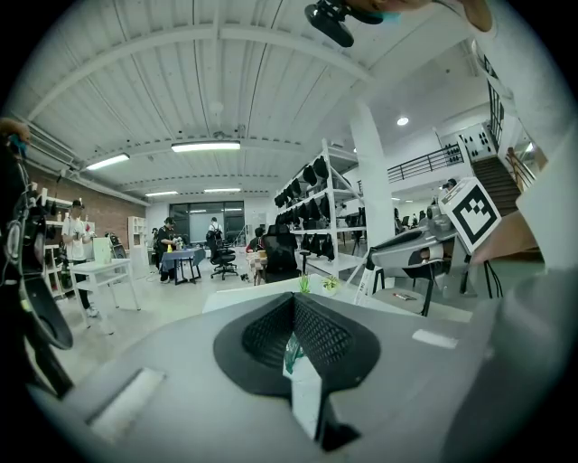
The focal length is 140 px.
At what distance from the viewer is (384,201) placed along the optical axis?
4.146 feet

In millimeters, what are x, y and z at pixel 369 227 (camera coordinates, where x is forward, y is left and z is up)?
(1366, -868, 7)

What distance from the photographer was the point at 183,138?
1857 millimetres

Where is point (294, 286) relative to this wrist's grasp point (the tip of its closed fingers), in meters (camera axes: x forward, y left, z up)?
(0.577, -0.016, -0.254)

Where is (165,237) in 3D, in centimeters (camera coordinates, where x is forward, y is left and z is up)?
(242.4, 278.9, -20.9)

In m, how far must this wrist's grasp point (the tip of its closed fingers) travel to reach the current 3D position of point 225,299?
0.587

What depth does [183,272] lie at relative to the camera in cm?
293.9

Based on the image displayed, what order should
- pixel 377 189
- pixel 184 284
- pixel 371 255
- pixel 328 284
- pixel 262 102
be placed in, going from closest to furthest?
pixel 371 255
pixel 328 284
pixel 377 189
pixel 262 102
pixel 184 284

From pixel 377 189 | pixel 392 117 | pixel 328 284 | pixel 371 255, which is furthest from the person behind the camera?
pixel 392 117

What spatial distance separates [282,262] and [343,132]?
269.7 cm

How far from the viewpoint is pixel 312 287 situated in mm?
655

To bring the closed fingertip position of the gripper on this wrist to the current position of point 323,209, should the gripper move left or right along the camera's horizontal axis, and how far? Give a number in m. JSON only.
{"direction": "right", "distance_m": 0.319}

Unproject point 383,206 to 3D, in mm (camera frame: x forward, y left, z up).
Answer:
(1269, -982, 227)

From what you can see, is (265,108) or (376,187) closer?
(376,187)

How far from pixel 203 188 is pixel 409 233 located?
507.9 cm

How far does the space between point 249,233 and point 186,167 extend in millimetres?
2626

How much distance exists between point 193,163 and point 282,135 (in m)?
2.271

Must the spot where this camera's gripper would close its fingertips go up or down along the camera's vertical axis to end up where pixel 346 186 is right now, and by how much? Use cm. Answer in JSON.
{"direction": "up", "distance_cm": 50.6}

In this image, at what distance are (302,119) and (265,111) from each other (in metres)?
0.651

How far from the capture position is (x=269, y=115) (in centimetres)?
177.9

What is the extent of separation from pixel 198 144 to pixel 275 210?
3.019m

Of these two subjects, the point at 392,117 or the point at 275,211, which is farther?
the point at 275,211

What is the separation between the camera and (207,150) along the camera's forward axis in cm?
243.0

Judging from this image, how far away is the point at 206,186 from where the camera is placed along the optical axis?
3907 millimetres

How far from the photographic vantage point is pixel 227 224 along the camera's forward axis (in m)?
4.184

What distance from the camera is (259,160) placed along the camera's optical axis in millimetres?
3224

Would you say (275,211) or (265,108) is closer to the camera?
(265,108)
